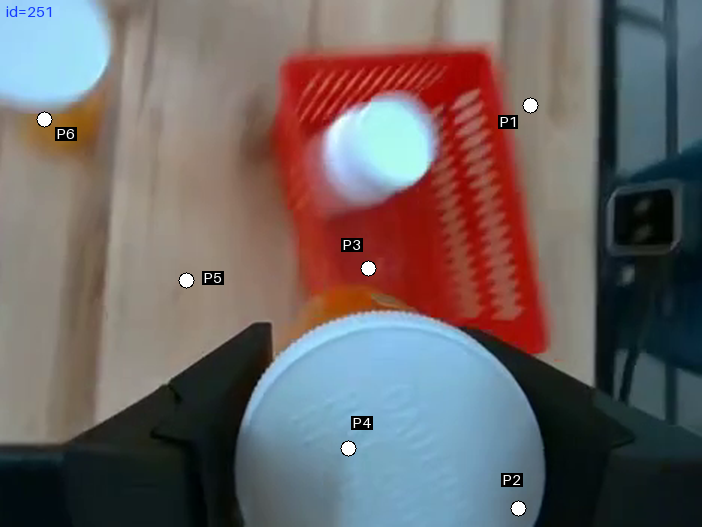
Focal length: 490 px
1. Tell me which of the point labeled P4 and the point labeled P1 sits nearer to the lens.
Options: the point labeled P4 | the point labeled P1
the point labeled P4
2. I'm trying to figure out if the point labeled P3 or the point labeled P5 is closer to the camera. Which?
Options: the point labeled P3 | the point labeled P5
the point labeled P5
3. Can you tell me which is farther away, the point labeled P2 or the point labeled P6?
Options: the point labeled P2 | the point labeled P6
the point labeled P6
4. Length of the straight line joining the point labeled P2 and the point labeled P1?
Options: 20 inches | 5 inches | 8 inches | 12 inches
12 inches
